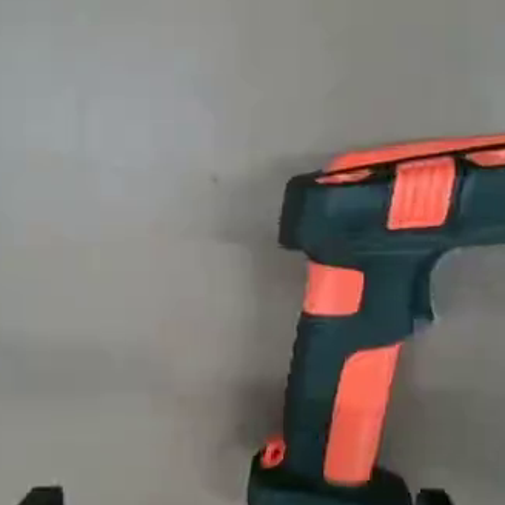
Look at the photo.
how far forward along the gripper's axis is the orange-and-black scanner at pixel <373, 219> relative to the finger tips 0.069 metres.
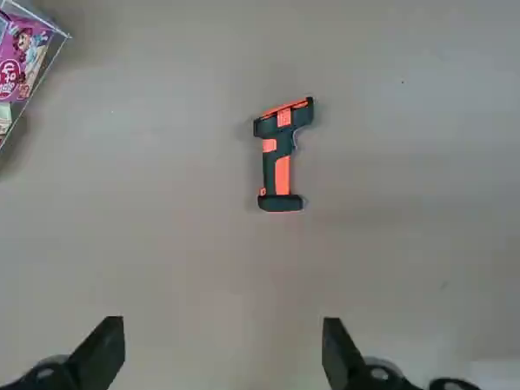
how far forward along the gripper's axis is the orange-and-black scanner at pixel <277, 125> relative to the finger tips 0.414 metres.
